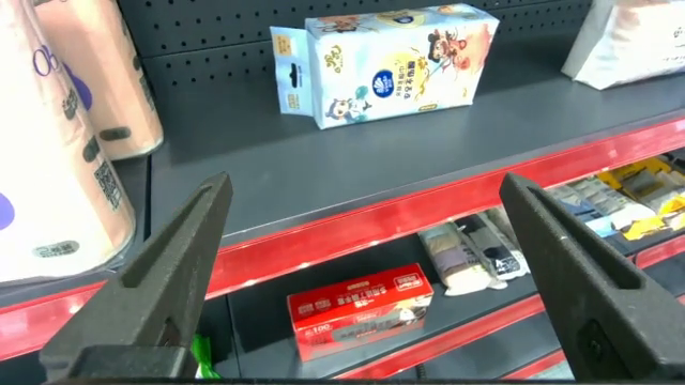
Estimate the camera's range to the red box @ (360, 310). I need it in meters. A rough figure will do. The camera is 0.57 meters from the red box @ (360, 310).
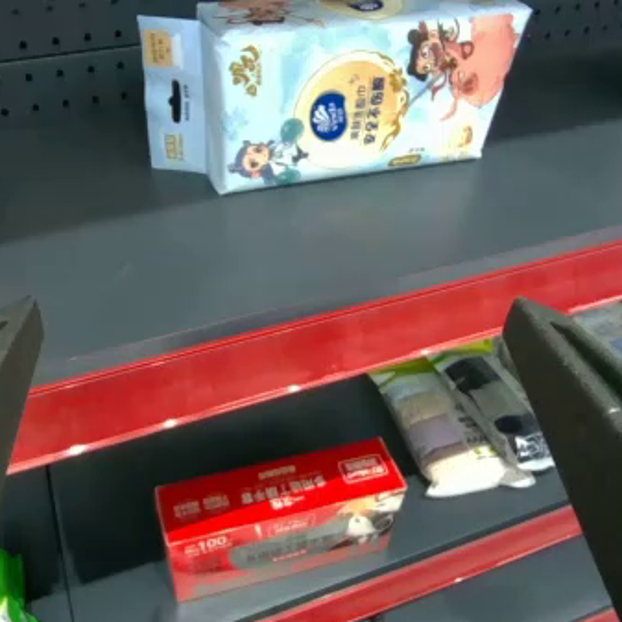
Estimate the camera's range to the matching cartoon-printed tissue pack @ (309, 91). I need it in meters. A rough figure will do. The camera is 0.38 meters from the matching cartoon-printed tissue pack @ (309, 91).
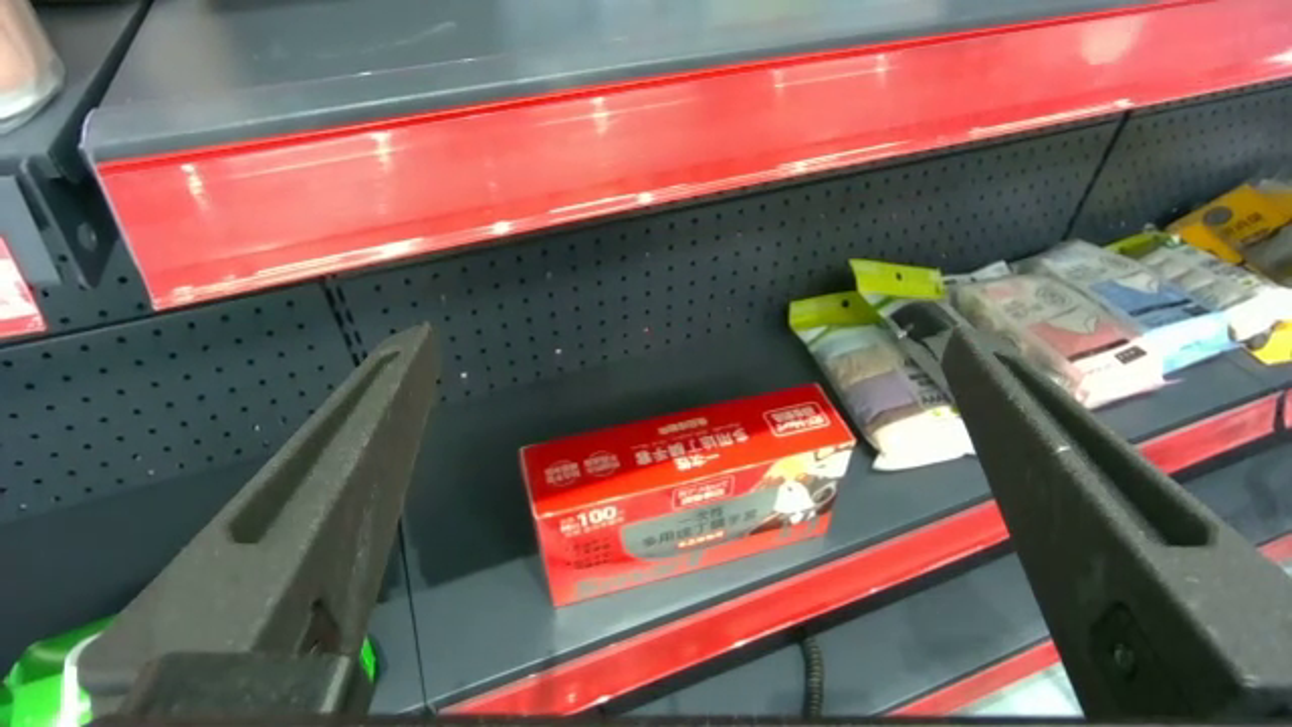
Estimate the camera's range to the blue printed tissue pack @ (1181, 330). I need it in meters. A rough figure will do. The camera is 0.69 meters from the blue printed tissue pack @ (1181, 330).
